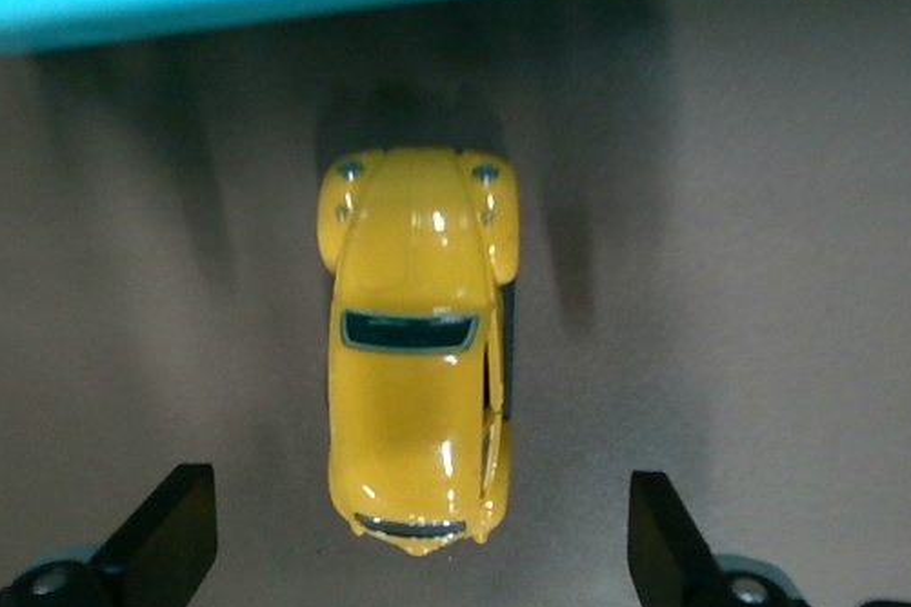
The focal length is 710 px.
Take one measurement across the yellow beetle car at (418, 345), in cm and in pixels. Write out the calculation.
Actual size: about 10.2 cm
Edge pixels: (418, 148), (418, 555)
Size in pixels = 555 - 148 = 407 px
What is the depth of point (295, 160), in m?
0.183
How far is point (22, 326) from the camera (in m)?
0.197
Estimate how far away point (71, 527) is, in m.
0.212
